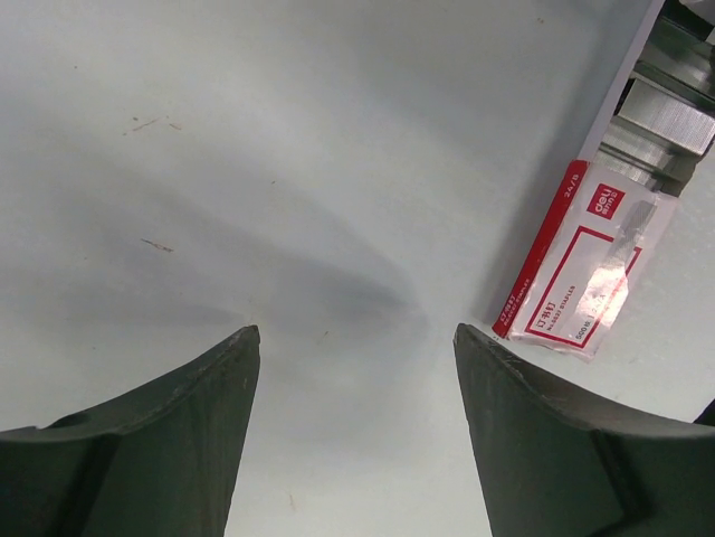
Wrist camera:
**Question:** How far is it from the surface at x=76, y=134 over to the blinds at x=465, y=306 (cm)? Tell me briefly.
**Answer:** I can't tell, because I don't see any blinds.

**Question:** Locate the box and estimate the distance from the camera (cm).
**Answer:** x=581, y=269, 14.9 cm

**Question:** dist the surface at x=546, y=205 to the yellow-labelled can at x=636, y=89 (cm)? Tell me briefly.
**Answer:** I can't find the yellow-labelled can in this picture.

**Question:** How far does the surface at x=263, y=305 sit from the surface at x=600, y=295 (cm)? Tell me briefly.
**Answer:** Just about 11.9 cm.

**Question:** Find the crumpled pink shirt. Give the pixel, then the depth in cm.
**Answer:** I can't tell, because I don't see any crumpled pink shirt.

